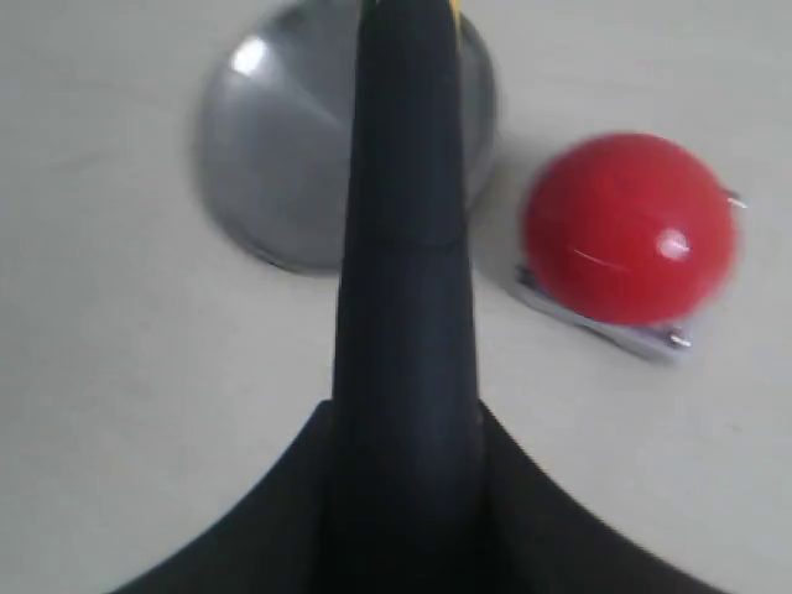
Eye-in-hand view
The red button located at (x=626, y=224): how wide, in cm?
9.1 centimeters
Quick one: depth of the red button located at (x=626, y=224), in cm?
25.3 centimeters
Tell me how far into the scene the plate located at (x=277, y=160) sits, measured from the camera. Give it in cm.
41.0 centimeters
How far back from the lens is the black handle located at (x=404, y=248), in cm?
9.1 centimeters
